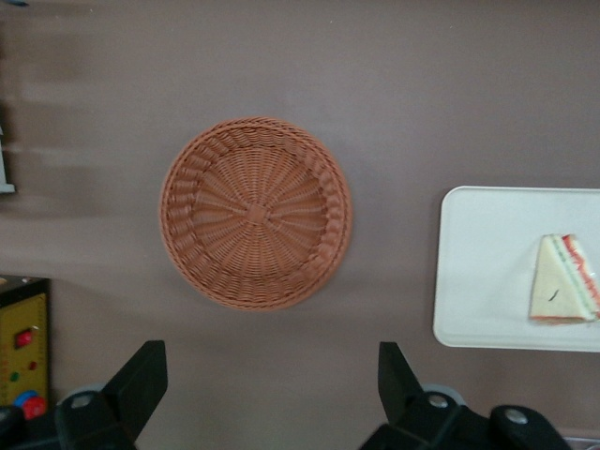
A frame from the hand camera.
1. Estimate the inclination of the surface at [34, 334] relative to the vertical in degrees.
0 deg
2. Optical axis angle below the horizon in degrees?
84 deg
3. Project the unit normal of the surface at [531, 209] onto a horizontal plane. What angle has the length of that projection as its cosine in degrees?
90 deg
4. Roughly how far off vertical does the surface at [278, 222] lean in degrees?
89 deg
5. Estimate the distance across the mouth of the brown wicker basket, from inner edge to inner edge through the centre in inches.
11 in
